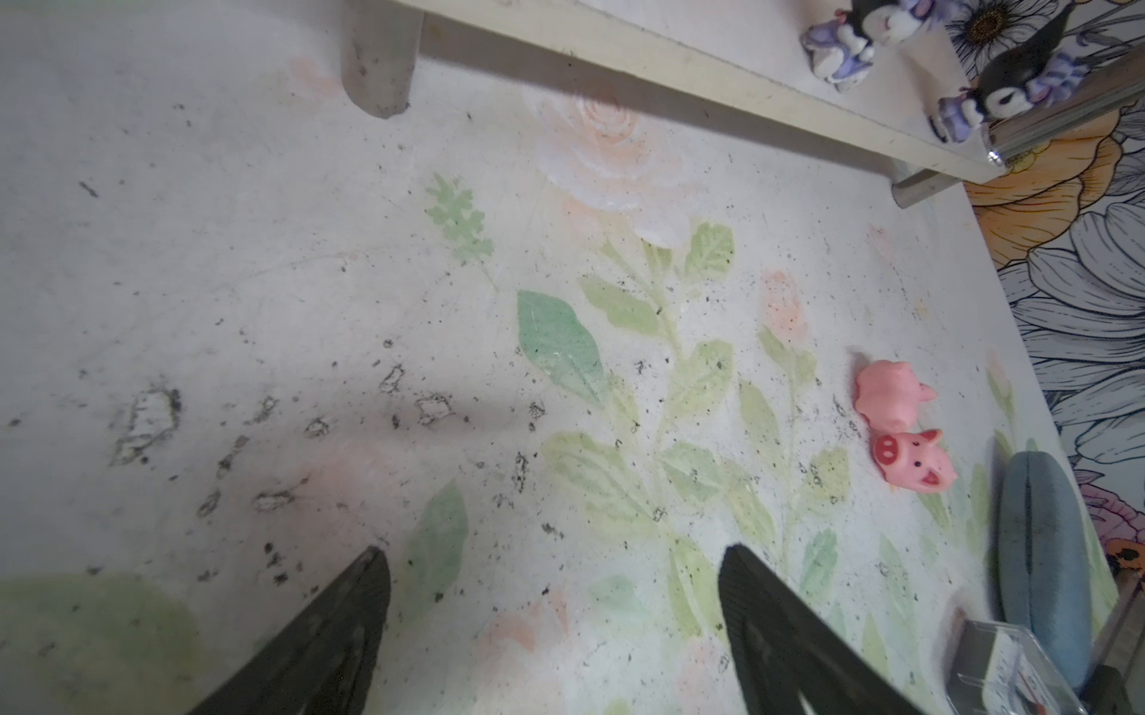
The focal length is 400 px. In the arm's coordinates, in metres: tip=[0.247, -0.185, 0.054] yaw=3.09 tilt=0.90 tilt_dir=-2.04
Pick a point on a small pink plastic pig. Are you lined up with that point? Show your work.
Small pink plastic pig: pixel (912, 460)
Where the gripper would land, going straight down: (491, 553)
Gap right in the picture ≈ 0.252 m
Gap up in the picture ≈ 0.034 m
Picture right, in the arm's axes = (cos(yaw), sin(yaw)) = (cos(3.09), sin(3.09)) = (-0.999, 0.052)
Picture up, in the arm's axes = (-sin(yaw), cos(yaw)) = (-0.052, -0.999)
Move = gap right * picture right + gap up * picture up = 0.252 * (-0.999, 0.052) + 0.034 * (-0.052, -0.999) = (-0.254, -0.021) m
New position = tip + move = (0.247, -0.185) + (-0.254, -0.021) = (-0.007, -0.206) m
Length of the move = sqrt((-0.254)^2 + (-0.021)^2) = 0.255 m
Lined up (within 0.02 m)? 0.255 >= 0.02, so no
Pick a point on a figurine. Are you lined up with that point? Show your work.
Figurine: pixel (1031, 75)
Where the gripper would land, going straight down: (491, 553)
Gap right in the picture ≈ 0.259 m
Gap up in the picture ≈ 0.219 m
Picture right, in the arm's axes = (cos(yaw), sin(yaw)) = (cos(3.09), sin(3.09)) = (-0.999, 0.052)
Picture up, in the arm's axes = (-sin(yaw), cos(yaw)) = (-0.052, -0.999)
Move = gap right * picture right + gap up * picture up = 0.259 * (-0.999, 0.052) + 0.219 * (-0.052, -0.999) = (-0.270, -0.205) m
New position = tip + move = (0.247, -0.185) + (-0.270, -0.205) = (-0.023, -0.390) m
Length of the move = sqrt((-0.270)^2 + (-0.205)^2) = 0.339 m
Lined up (within 0.02 m)? 0.339 >= 0.02, so no
